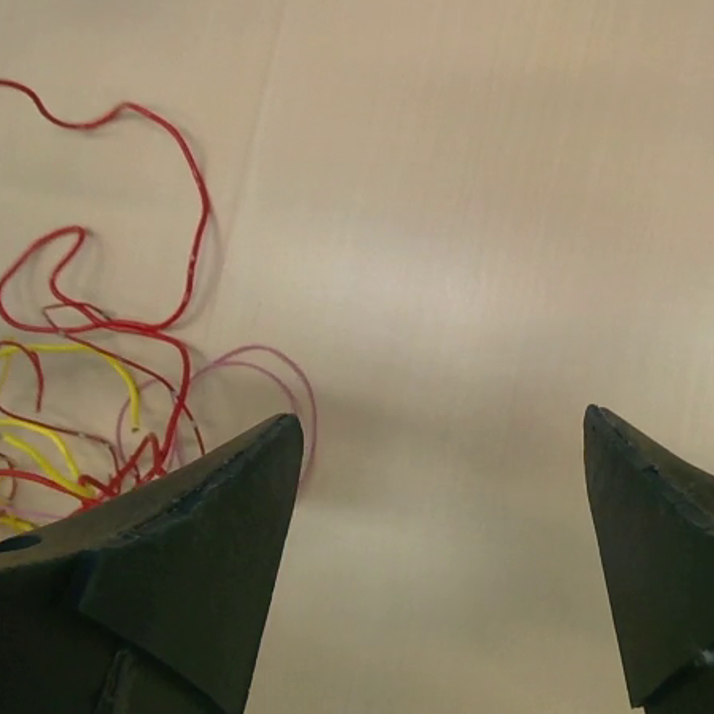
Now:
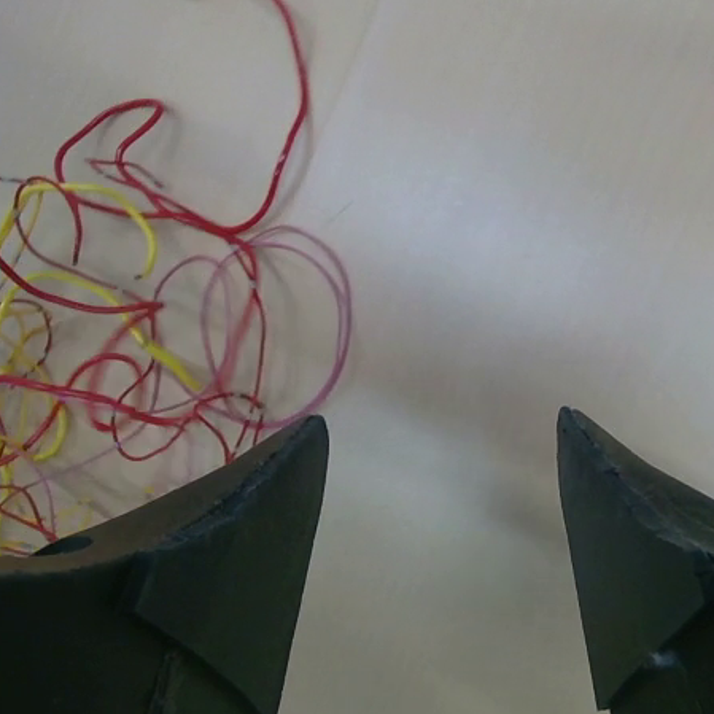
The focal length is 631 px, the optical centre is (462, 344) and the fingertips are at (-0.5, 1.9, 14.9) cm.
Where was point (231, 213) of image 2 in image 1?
[160, 316]
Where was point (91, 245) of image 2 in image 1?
[49, 389]
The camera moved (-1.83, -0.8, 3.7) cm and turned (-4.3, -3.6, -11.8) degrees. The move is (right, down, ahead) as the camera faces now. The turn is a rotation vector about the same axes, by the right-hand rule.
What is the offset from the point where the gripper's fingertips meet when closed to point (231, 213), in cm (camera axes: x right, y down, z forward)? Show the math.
In image 1: (160, 316)
Lens distortion: small
Corrected for the turn = (160, 316) rotated by (4.3, 3.6, 11.8) degrees = (221, 214)
Parallax in x = 221 - 231 = -10 px
Pixels from centre = 221 - 462 = -241 px
Depth = (focal length * move right - pixels from centre * move ahead) / parallax = (631 * (-1.83) - (-241) * 3.7) / (-10) = (-1154.73 - (-891.7)) / (-10) = -263.03 / (-10) = 26.3 cm
Right of the camera = (x - centre x) * depth / focal length = (231 - 462) * 26.3 / 631 = -9.6 cm
Down from the camera = (y - centre y) * depth / focal length = (213 - 344) * 26.3 / 631 = -5.5 cm
From the fingertips = (right, down, depth) - fingertips = (-9.6, -5.5, 26.3) - (-0.5, 1.9, 14.9) = (-9.1, -7.4, 11.4) cm
Would closing now pinch that exact spot? no
